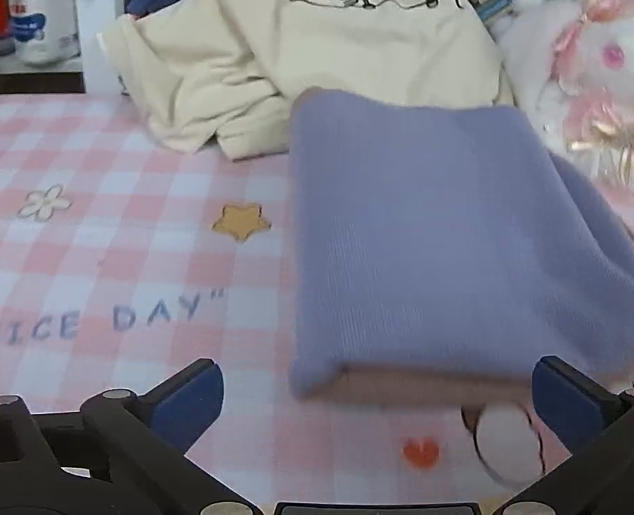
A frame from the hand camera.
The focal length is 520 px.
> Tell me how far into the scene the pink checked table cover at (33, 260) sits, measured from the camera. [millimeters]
275 mm.
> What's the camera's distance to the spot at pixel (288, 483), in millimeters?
198 mm.
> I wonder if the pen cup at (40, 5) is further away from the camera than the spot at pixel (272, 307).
Yes.
